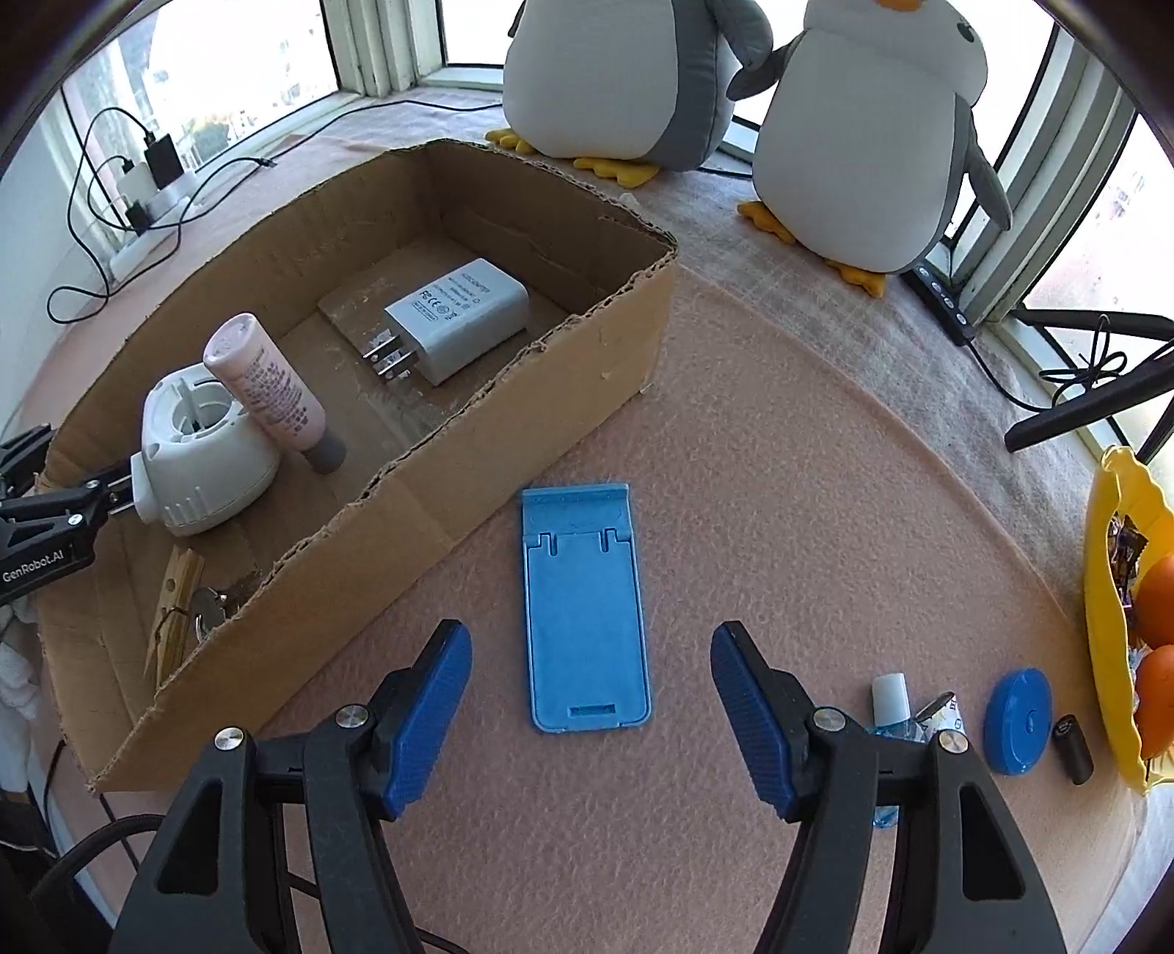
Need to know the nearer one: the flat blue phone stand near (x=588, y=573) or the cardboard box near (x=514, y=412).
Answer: The cardboard box.
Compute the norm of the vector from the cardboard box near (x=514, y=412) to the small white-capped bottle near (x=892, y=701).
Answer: Around 15.1 cm.
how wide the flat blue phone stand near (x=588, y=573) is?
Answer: Around 3.6 cm.
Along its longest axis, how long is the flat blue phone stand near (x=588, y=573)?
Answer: Around 7.8 cm.
